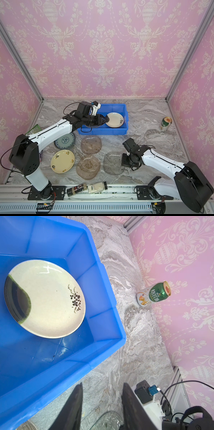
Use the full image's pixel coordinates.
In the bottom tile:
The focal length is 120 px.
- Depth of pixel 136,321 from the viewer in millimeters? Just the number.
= 478
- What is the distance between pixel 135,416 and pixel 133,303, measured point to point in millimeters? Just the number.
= 447
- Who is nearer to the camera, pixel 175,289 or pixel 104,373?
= pixel 104,373
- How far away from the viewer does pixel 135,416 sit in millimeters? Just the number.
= 64
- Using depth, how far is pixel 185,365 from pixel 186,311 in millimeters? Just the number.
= 271
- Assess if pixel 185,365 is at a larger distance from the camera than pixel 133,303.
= yes
